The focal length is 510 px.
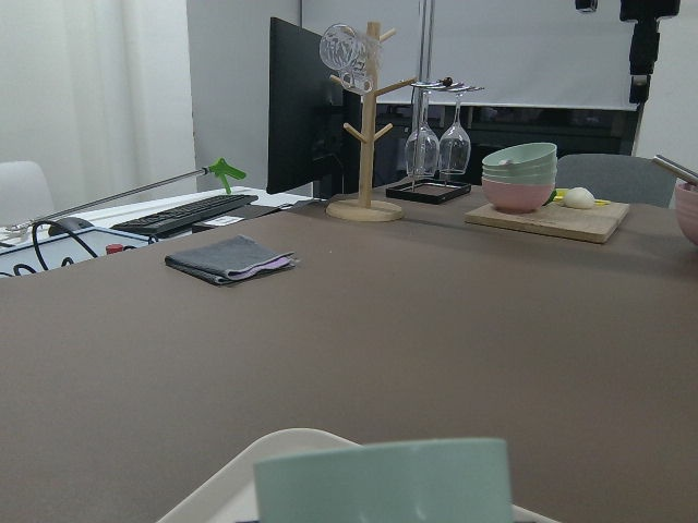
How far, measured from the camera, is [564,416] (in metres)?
0.361

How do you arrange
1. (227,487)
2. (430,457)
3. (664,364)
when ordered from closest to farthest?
1. (430,457)
2. (227,487)
3. (664,364)

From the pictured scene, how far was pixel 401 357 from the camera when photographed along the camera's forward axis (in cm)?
43.7

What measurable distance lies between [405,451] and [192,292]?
1.585 ft

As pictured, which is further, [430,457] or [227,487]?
[227,487]

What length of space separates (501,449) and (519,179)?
833 millimetres

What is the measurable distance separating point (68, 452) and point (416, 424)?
8.69 inches

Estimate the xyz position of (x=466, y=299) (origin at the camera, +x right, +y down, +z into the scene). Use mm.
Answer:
(132, 39, 573)

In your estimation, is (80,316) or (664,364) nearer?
(664,364)

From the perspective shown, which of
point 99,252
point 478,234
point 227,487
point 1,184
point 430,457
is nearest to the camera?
point 430,457

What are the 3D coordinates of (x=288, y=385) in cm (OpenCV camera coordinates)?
(-4.7, 9.3, 39.0)

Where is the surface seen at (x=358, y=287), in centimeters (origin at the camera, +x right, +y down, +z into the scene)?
(1.0, 2.7, 59.7)

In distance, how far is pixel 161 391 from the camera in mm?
376

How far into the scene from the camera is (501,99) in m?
2.367

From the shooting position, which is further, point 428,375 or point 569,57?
point 569,57

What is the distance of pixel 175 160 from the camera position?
97.58 inches

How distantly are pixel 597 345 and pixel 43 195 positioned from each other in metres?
2.250

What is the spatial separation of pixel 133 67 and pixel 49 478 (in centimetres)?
257.1

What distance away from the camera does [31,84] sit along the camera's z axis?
7.614 feet

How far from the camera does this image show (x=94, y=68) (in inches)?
95.48

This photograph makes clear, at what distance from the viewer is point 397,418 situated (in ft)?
1.157

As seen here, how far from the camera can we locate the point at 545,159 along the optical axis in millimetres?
890

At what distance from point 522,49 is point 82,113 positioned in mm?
2130
